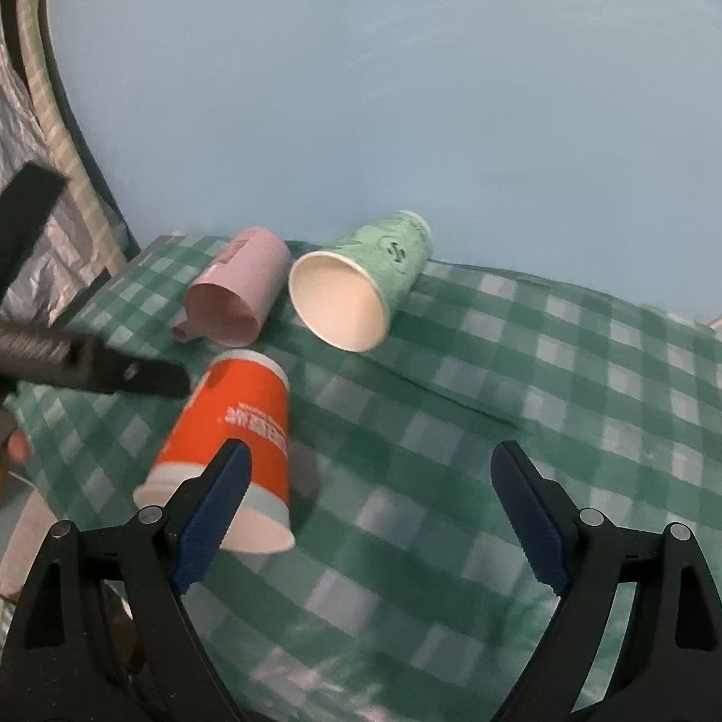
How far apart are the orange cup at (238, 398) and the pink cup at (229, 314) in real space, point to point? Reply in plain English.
Estimated: 0.147 metres.
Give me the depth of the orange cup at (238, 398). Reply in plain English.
The camera is 0.187 metres from the orange cup at (238, 398).
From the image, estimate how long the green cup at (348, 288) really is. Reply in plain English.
close to 0.123 metres
